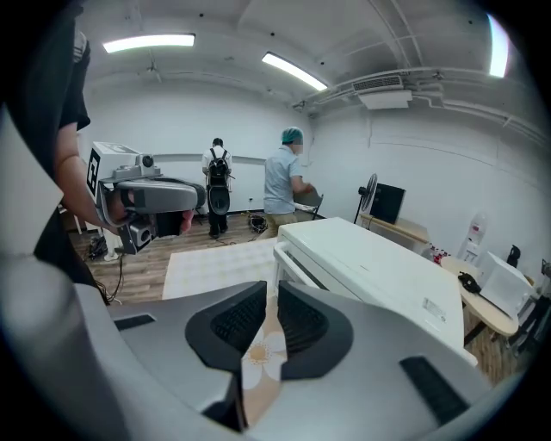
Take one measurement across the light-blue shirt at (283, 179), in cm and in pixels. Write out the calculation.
True size ~ 64.5 cm
Opposite edges: (282, 214), (284, 146)
Size in the image = sqrt((284 - 282)**2 + (214 - 146)**2) = 68 px
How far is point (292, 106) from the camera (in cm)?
282.4
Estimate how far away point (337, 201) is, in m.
3.172
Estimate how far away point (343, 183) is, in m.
2.940
